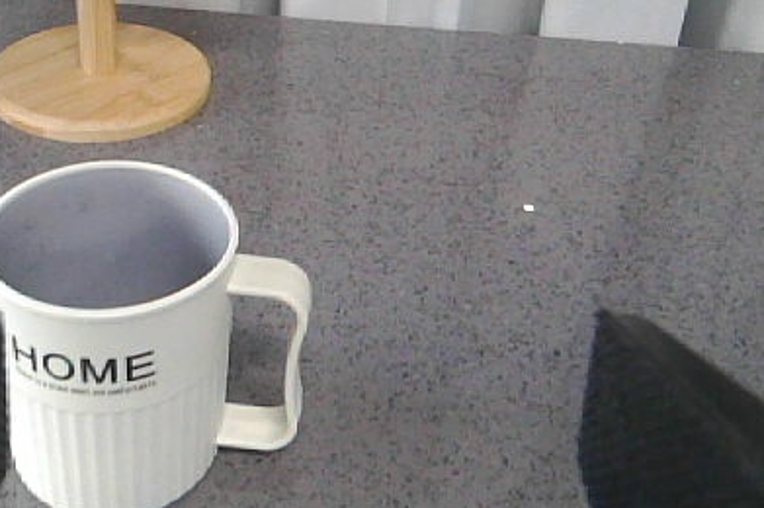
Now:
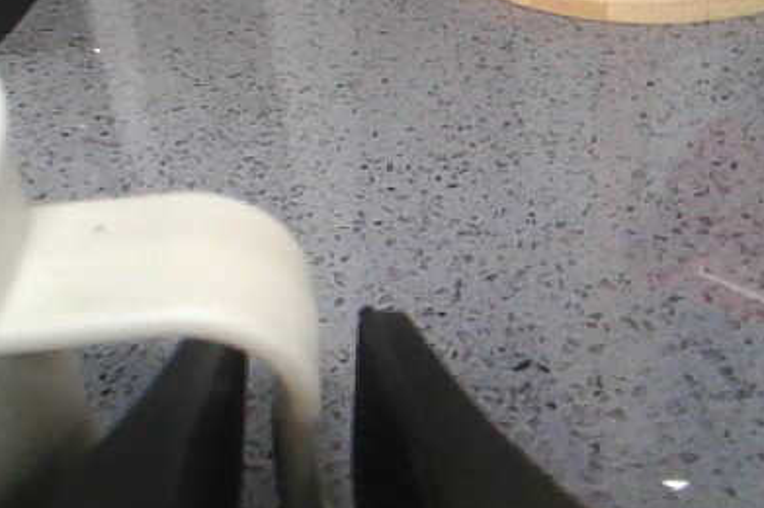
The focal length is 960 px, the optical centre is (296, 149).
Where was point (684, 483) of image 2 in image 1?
out of view
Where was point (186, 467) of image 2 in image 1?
on the gripper
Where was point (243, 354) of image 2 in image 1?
on the gripper
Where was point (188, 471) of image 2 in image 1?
on the gripper
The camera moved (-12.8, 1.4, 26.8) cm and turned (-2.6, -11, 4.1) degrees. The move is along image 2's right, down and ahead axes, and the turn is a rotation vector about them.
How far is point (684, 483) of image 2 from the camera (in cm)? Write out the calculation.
Match in image 1: out of view, so can't triangulate
Depth ≈ 15.9 cm
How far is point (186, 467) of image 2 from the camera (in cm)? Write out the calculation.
Match in image 1: it moves with the camera, so can't triangulate
Depth ≈ 7.9 cm
